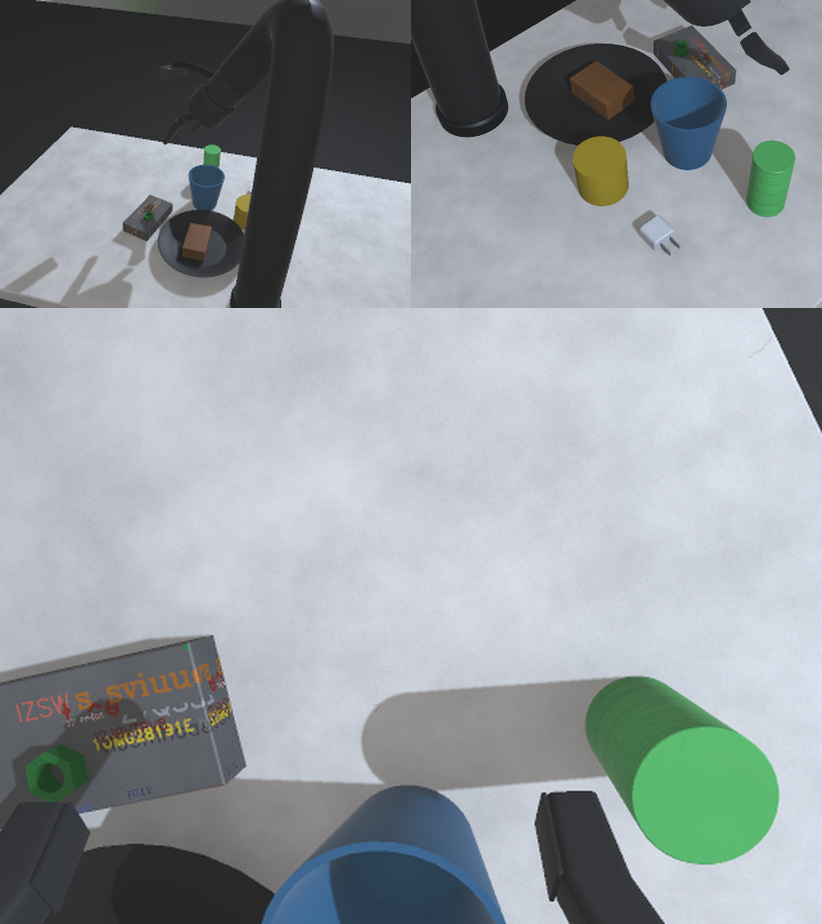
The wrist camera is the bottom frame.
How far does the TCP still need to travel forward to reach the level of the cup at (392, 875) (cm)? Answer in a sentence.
The forward offset of the cup at (392, 875) from the gripper's fingertips along the gripper's axis is 7 cm.
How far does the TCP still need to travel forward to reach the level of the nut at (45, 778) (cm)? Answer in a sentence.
The forward offset of the nut at (45, 778) from the gripper's fingertips along the gripper's axis is 9 cm.
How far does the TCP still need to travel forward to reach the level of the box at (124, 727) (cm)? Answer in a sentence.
The forward offset of the box at (124, 727) from the gripper's fingertips along the gripper's axis is 10 cm.
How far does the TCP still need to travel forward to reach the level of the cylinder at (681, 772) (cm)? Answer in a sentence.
The forward offset of the cylinder at (681, 772) from the gripper's fingertips along the gripper's axis is 4 cm.
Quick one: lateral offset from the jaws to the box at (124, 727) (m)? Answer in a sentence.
The side offset from the fingertips to the box at (124, 727) works out to 0.10 m to the left.
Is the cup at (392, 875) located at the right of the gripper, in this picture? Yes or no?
Yes.
